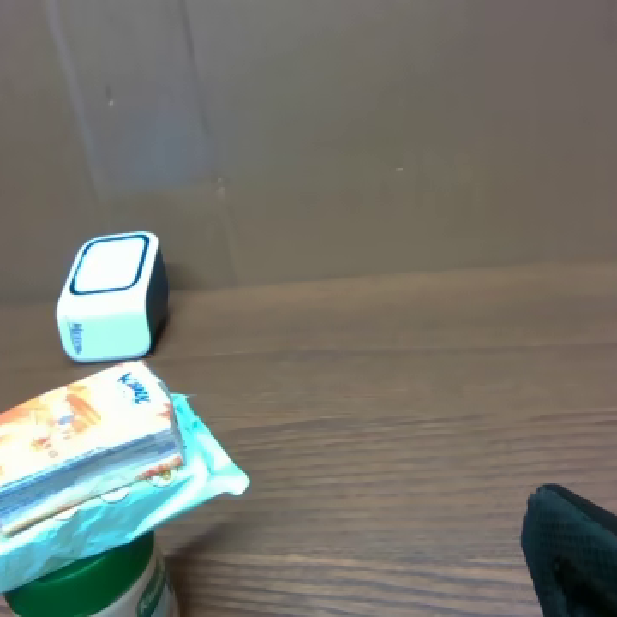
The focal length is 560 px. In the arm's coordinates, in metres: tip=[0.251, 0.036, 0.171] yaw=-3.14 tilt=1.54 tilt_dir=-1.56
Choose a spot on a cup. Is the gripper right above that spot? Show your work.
Cup: pixel (88, 588)
Going straight down, the gripper lands: below the image
Gap right in the image ≈ -0.085 m
Gap up in the image ≈ 0.073 m
Image right, in the arm's axes = (cos(yaw), sin(yaw)) = (cos(-3.14), sin(-3.14)) = (-1.000, -0.002)
Image up, in the arm's axes = (-sin(yaw), cos(yaw)) = (0.002, -1.000)
Move = gap right × image right + gap up × image up = -0.085 × (-1.000, -0.002) + 0.073 × (0.002, -1.000) = (0.085, -0.073) m
New position = tip + move = (0.251, 0.036) + (0.085, -0.073) = (0.336, -0.037) m
Length of the move = √(0.085² + (-0.073)²) = 0.112 m
Lined up (within 0.02 m)? 0.112 ≥ 0.02, so no
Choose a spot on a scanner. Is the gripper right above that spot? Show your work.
Scanner: pixel (112, 293)
Going straight down, the gripper lands: below the image
Gap right in the image ≈ -0.162 m
Gap up in the image ≈ 0.398 m
Image right, in the arm's axes = (cos(yaw), sin(yaw)) = (cos(-3.14), sin(-3.14)) = (-1.000, -0.002)
Image up, in the arm's axes = (-sin(yaw), cos(yaw)) = (0.002, -1.000)
Move = gap right × image right + gap up × image up = -0.162 × (-1.000, -0.002) + 0.398 × (0.002, -1.000) = (0.163, -0.398) m
New position = tip + move = (0.251, 0.036) + (0.163, -0.398) = (0.414, -0.362) m
Length of the move = √(0.163² + (-0.398)²) = 0.430 m
Lined up (within 0.02 m)? 0.430 ≥ 0.02, so no
